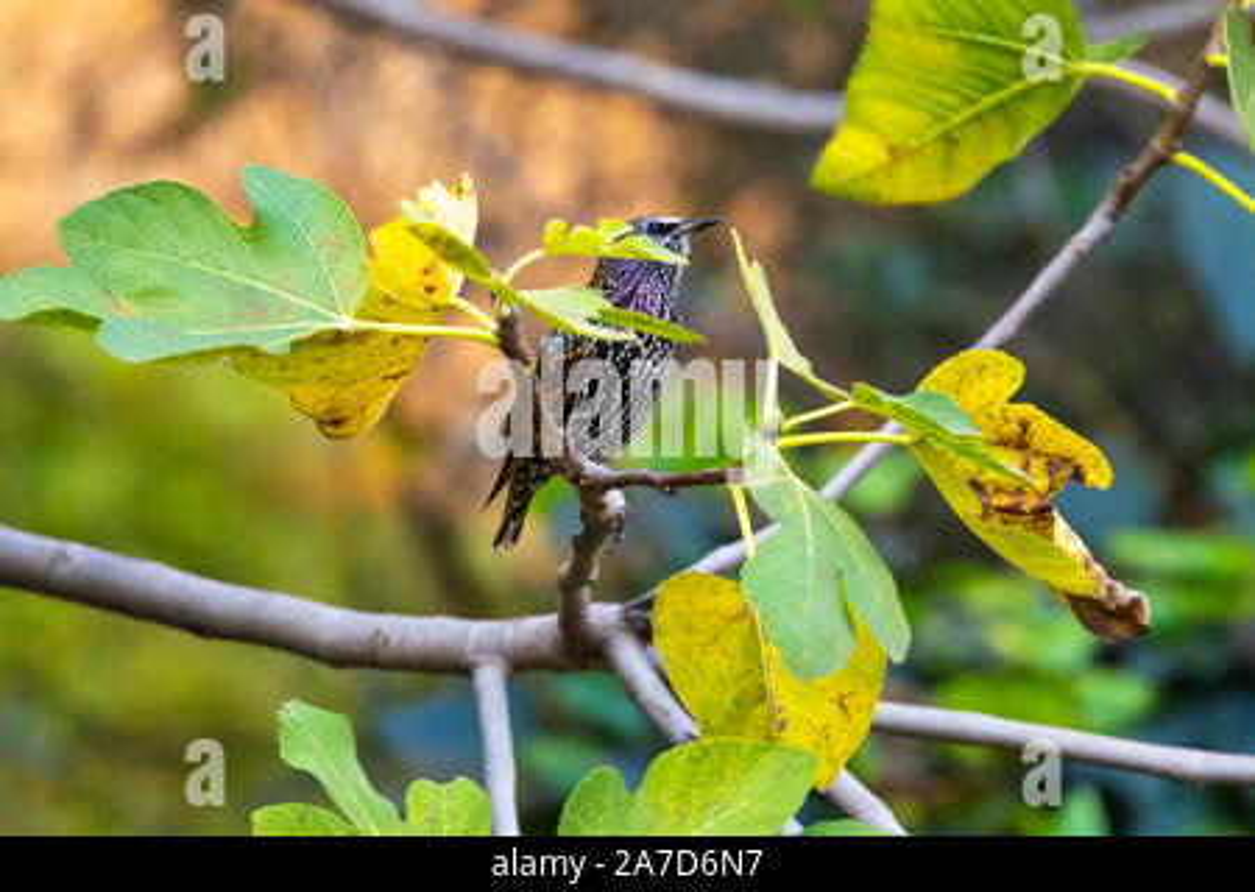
Before I do anything, I need to know how wide the tree branch located at (497, 745) is.
Answer: 1.7 centimetres
Before I do anything, I need to know how wide the thin twig located at (634, 478) is.
Answer: 0.9 centimetres
The tree branch located at (497, 745) from the thin twig located at (634, 478), distance?
[A] 13.6 centimetres [B] 7.7 centimetres [C] 4.4 centimetres [D] 23.7 centimetres
Answer: [D]
How far does the leaf stem located at (428, 330) extend at its longest?
[A] 24.4 centimetres [B] 13.4 centimetres [C] 4.1 centimetres [D] 7.4 centimetres
Answer: [D]
hey which is further back, the yellowing fig leaf located at (1022, 503) or the tree branch located at (497, 745)
[A] the yellowing fig leaf [B] the tree branch
Answer: [B]
